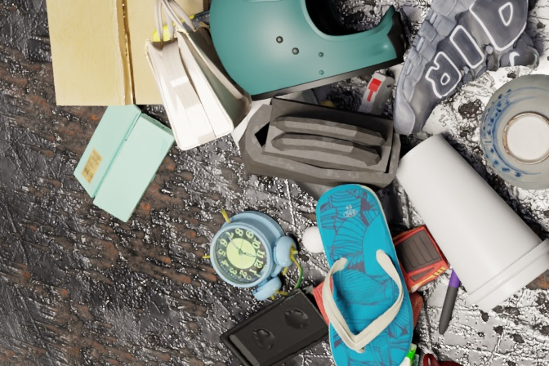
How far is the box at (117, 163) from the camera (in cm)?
122.8
